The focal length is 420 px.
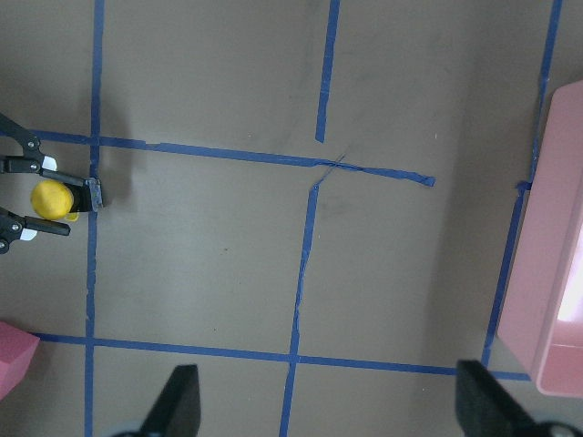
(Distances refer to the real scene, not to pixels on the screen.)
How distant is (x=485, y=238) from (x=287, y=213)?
0.23 m

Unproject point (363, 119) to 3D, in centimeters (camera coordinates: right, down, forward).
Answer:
(7.8, -11.0, 46.3)

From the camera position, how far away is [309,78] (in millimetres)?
453

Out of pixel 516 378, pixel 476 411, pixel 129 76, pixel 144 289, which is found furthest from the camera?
pixel 516 378

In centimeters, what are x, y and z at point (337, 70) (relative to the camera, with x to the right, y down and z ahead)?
(4.8, -16.0, 45.2)

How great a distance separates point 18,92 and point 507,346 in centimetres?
60.8

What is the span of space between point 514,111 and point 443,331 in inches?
10.48

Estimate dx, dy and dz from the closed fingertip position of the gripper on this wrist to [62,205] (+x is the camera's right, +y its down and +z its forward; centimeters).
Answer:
(-22.7, -7.1, 23.3)

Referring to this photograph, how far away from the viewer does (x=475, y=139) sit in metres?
0.47

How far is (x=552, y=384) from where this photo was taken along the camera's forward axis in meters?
0.42

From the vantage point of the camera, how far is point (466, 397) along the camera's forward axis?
5.36 inches

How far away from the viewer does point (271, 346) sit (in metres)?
0.51

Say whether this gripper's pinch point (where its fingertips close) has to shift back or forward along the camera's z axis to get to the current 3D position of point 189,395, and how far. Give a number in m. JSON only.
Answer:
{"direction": "back", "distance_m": 0.027}

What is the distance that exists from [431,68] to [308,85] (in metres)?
0.13

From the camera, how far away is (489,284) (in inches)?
19.72

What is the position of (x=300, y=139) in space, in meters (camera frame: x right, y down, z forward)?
(0.008, -0.088, 0.465)

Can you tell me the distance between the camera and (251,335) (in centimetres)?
50.5

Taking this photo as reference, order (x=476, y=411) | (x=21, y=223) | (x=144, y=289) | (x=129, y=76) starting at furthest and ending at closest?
(x=144, y=289)
(x=129, y=76)
(x=21, y=223)
(x=476, y=411)

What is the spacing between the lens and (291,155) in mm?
467

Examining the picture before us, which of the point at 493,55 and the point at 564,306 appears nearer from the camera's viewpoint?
the point at 493,55

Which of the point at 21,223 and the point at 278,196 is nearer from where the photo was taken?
the point at 21,223

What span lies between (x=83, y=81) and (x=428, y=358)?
19.89 inches

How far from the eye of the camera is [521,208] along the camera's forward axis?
1.591 feet

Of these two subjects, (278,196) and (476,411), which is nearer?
(476,411)

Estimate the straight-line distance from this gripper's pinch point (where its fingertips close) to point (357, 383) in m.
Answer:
0.39

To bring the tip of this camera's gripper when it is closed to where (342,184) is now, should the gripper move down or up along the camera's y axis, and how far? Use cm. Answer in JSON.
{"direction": "up", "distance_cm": 9.8}

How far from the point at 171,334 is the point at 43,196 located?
21.2 centimetres
